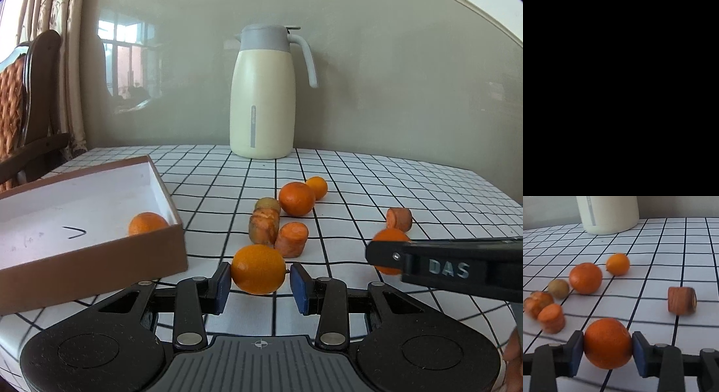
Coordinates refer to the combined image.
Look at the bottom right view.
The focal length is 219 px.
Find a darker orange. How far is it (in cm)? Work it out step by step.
Pixel: (607, 343)
Endpoints: (607, 317), (607, 369)
Apparent size = 369 - 317 = 52 px
Real size ≈ 3.2 cm
Depth = focal length · real size / apparent size = 219 · 3.2 / 52 = 13.5 cm
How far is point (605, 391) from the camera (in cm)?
15.7
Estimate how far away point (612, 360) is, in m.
0.123
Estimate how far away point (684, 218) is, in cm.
47.4
